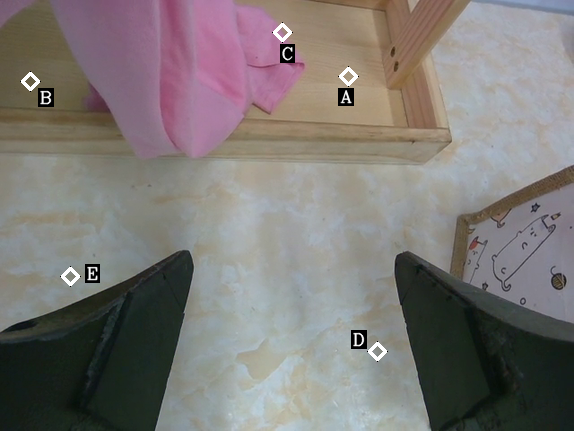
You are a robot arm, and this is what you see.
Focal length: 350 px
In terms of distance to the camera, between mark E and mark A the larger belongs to mark A.
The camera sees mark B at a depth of thirty-two centimetres.
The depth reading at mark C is thirty-nine centimetres.
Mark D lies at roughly thirty-two centimetres from the camera.
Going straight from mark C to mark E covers thirty-two centimetres.
